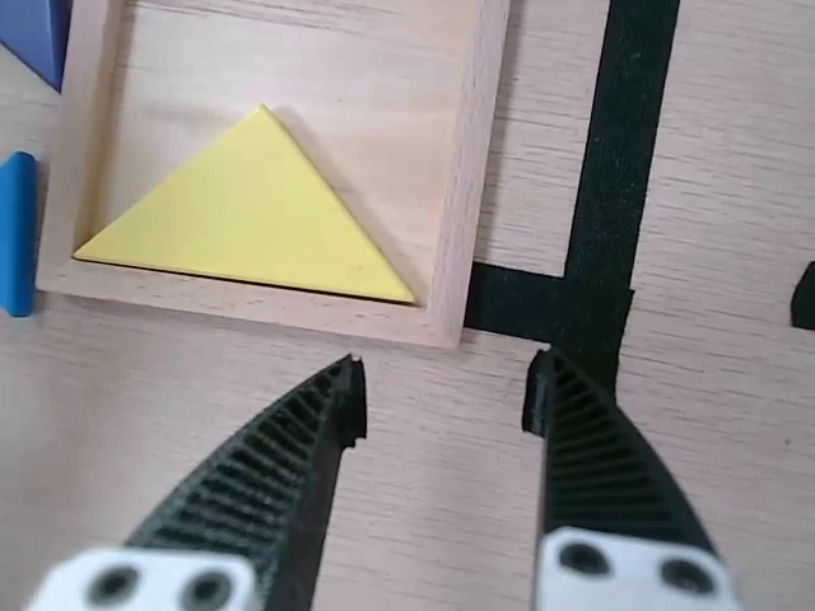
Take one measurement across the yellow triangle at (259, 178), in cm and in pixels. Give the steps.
Actual size ≈ 4.8 cm
Edges: (245, 282), (269, 109)
Apparent size = √((269 - 245)² + (282 - 109)²) = 175 px
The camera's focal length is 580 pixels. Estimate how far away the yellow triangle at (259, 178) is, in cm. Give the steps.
Depth = focal length · actual size / apparent size = 580 · 4.8 / 175 = 15.9 cm
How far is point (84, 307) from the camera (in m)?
0.172
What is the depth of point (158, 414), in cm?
17.0
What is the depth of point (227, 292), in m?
0.161
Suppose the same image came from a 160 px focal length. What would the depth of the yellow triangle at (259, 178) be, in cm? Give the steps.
Depth = focal length · actual size / apparent size = 160 · 4.8 / 175 = 4.4 cm
